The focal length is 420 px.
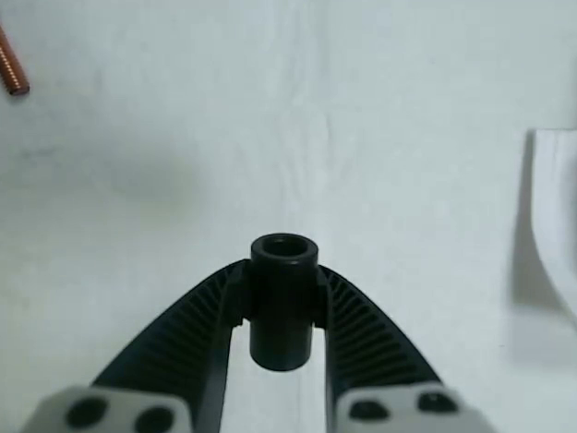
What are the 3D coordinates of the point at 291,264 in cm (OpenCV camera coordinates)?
(0.1, 1.4, 12.1)

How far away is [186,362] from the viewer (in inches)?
3.51

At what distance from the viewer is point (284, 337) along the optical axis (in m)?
0.13

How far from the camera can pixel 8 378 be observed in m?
0.20

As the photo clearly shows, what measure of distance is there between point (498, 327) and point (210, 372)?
17.0 centimetres

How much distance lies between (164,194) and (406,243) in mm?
116

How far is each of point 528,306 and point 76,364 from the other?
0.722 feet

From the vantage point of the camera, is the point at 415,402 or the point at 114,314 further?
the point at 114,314

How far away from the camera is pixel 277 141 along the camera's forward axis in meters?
0.19

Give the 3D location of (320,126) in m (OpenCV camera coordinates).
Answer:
(0.015, -0.041, 0.191)

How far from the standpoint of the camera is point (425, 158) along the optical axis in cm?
19.4

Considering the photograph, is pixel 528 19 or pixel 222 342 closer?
pixel 222 342

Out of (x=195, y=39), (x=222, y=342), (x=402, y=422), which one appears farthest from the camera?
(x=195, y=39)

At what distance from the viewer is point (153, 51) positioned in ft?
0.61

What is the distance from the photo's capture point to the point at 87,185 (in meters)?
0.19

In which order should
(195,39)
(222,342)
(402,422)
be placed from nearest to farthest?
1. (402,422)
2. (222,342)
3. (195,39)

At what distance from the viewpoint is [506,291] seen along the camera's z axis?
20.2 centimetres

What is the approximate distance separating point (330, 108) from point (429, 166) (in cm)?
5.4

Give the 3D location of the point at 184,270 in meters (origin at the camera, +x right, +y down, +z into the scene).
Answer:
(-0.049, 0.025, 0.197)

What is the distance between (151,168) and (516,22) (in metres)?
0.18

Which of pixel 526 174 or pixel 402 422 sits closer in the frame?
pixel 402 422

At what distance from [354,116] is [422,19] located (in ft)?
0.17

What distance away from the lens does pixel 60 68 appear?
18.4cm
